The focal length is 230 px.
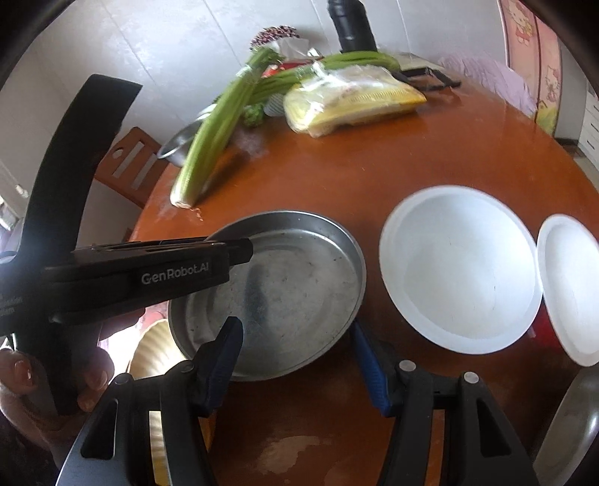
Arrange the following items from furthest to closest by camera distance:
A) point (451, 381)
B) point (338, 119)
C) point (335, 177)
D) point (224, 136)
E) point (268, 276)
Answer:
1. point (224, 136)
2. point (338, 119)
3. point (335, 177)
4. point (268, 276)
5. point (451, 381)

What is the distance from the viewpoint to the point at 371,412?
0.397 feet

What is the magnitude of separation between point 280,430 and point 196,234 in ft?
0.806

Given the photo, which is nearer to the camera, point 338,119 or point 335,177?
point 335,177

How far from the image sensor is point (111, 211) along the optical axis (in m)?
0.885

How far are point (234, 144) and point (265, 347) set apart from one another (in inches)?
15.70

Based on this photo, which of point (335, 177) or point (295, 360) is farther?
point (335, 177)

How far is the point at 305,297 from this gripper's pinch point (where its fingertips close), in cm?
2.6

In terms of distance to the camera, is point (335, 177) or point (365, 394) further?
point (335, 177)

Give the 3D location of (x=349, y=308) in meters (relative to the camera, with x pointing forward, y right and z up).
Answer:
(0.134, 0.031, -0.028)

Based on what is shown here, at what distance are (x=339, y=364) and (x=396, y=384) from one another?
84 millimetres

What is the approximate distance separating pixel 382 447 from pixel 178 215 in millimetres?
385

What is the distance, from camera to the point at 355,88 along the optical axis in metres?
0.260

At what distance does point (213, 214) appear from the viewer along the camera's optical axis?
0.289m

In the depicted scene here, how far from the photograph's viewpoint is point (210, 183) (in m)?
0.341

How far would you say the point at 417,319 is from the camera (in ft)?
0.314

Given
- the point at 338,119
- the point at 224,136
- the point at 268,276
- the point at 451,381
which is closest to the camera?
the point at 451,381

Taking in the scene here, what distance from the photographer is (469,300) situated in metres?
0.128

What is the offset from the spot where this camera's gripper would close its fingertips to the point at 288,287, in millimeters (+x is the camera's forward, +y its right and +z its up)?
(30, -7, 18)

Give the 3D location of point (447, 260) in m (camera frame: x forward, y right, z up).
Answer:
(0.148, 0.115, 0.001)

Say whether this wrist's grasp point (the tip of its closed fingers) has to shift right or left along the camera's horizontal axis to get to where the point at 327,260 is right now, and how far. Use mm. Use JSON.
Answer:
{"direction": "right", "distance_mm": 21}

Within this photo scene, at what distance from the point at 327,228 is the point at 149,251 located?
4.88 inches

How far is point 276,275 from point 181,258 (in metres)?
0.092

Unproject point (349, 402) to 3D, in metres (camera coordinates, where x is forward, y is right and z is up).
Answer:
(0.129, 0.035, -0.094)

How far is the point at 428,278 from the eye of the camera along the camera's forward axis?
5.80 inches

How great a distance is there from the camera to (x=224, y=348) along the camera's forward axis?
0.300 feet

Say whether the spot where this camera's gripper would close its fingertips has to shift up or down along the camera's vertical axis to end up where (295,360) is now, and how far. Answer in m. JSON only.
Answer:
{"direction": "down", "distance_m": 0.021}
